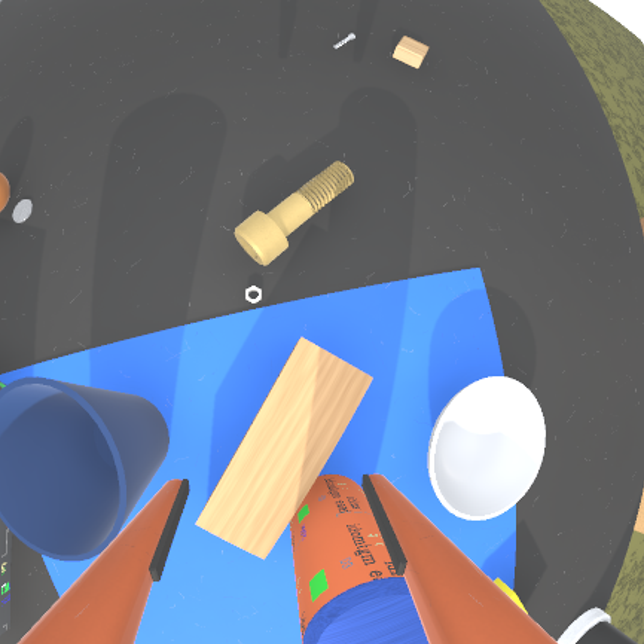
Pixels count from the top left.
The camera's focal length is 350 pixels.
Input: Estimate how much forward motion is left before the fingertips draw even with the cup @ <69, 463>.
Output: 0.084 m
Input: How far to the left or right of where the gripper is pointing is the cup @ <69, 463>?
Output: left: 0.126 m
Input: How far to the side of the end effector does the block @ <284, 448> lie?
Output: right: 0.006 m
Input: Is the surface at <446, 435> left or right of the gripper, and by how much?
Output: right: 0.119 m
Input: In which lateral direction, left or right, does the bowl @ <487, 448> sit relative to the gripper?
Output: right
